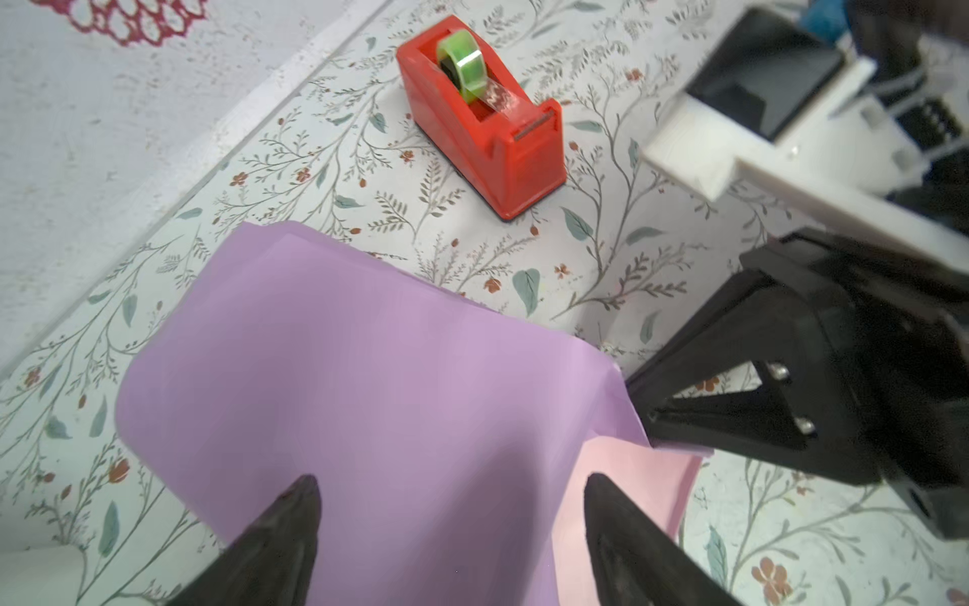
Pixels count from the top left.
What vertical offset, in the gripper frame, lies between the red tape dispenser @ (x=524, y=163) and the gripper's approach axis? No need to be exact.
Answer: 62 millimeters up
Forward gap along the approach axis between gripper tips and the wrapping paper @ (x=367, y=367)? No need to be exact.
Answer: 60 millimeters
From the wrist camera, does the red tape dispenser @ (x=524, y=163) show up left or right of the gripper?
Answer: Right
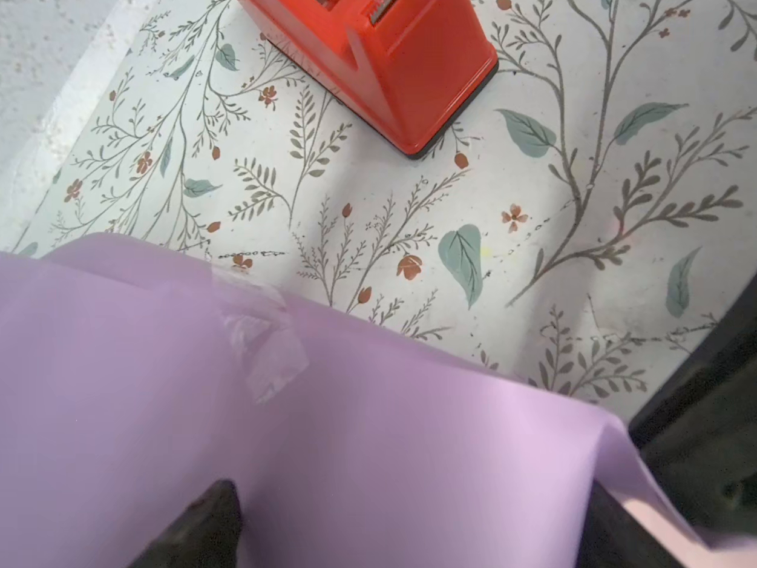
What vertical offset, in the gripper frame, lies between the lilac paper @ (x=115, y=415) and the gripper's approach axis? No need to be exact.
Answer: 9 millimeters up
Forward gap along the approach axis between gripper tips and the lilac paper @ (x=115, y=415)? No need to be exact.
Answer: 16 millimeters
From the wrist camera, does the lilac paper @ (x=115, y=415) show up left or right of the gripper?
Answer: Left
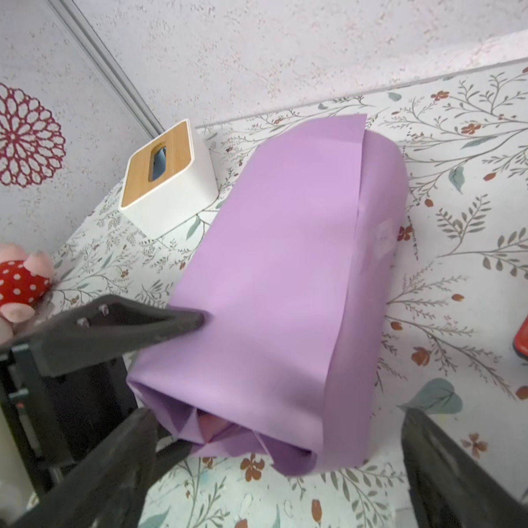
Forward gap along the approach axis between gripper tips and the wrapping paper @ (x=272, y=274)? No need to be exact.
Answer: 97 millimeters
